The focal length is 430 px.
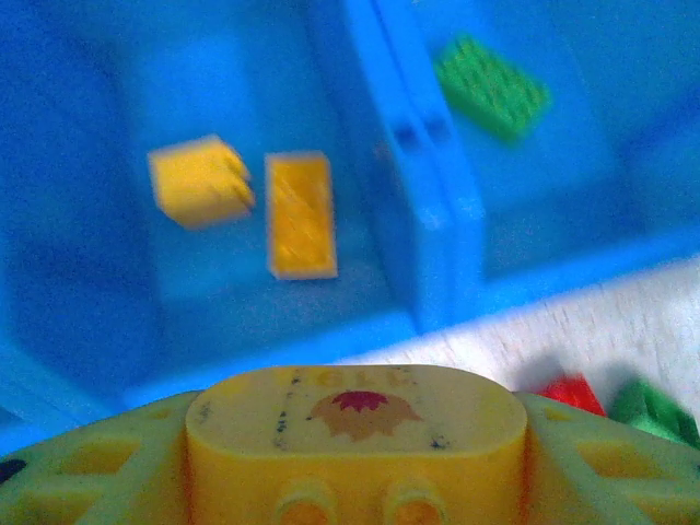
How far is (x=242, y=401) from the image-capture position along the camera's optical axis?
0.07 m

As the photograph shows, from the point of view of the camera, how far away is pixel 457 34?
0.883 ft

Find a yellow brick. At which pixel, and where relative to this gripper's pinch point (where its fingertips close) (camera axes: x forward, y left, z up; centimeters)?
(356, 420), offset (-2.4, 0.0, 0.9)

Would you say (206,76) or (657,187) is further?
(206,76)

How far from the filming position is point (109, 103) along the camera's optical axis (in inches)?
9.67

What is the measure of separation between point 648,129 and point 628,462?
0.717ft

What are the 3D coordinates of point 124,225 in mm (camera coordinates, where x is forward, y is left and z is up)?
(224, 119, 19)

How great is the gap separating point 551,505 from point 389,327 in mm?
117

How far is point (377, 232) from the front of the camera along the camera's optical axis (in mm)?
227

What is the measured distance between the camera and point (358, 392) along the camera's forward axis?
0.08 m

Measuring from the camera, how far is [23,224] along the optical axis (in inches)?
5.91

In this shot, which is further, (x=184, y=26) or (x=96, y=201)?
(x=184, y=26)

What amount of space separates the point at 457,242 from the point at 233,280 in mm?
143

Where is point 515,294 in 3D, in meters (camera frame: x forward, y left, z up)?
(0.182, -0.071, -0.014)

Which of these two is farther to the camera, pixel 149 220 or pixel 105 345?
pixel 149 220

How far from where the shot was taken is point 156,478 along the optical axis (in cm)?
6.4

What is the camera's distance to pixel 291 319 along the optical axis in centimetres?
23.6

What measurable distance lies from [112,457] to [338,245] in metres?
0.18
